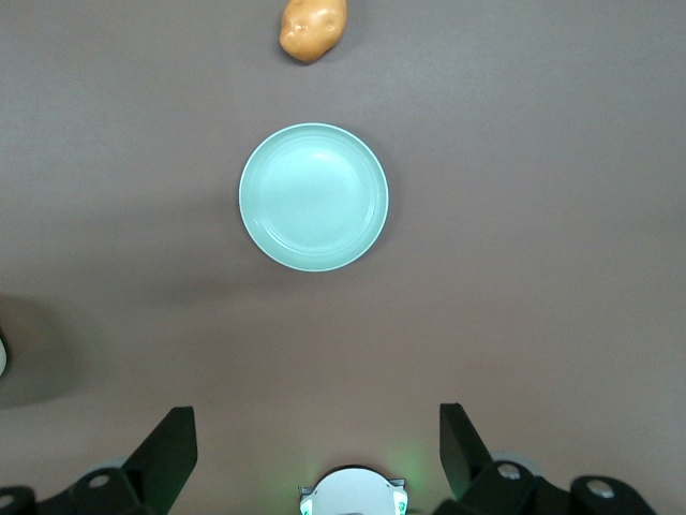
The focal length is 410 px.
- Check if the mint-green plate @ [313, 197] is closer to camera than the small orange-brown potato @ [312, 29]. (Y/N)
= N
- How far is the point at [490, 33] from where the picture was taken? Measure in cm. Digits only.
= 51
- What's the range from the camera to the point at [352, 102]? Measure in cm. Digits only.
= 53
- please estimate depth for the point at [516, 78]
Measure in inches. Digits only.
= 21
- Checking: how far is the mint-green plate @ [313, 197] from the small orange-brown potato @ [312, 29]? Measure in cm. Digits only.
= 20
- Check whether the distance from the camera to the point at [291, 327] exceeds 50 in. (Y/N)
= N
